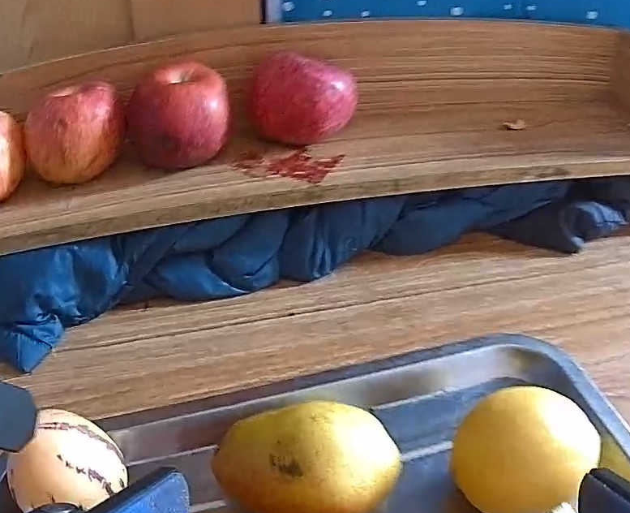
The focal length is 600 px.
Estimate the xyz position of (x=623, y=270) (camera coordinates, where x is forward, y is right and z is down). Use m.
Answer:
(0.380, 0.211, 0.006)

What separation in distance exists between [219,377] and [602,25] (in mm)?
400

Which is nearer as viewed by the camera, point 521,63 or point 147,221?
point 147,221

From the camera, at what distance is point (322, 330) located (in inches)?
13.45

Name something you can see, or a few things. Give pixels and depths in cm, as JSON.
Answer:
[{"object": "wooden shelf", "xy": [458, 158], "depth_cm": 37.1}, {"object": "blue padded jacket", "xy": [215, 256], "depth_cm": 36.4}, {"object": "steel tray", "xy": [348, 378], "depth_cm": 29.1}, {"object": "lemon", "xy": [523, 450], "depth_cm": 21.1}, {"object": "mango", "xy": [308, 467], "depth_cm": 21.1}, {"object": "striped pale melon", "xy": [69, 459], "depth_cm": 21.8}]

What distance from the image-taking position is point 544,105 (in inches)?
17.61

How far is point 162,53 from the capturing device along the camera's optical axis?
38.3 cm

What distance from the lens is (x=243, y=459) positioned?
220mm

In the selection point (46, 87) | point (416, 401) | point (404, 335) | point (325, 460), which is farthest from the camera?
point (46, 87)

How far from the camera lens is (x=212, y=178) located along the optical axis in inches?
14.08

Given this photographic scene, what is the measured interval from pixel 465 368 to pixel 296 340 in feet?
0.310

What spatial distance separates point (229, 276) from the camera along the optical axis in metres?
0.367

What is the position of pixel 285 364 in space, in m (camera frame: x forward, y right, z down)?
(0.321, -0.016, 0.057)

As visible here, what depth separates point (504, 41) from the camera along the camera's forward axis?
42.3 centimetres

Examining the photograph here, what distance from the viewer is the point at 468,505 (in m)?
0.240

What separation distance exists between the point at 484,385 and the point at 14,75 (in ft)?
1.173

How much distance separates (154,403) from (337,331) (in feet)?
0.360

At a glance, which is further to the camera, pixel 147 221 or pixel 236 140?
pixel 236 140
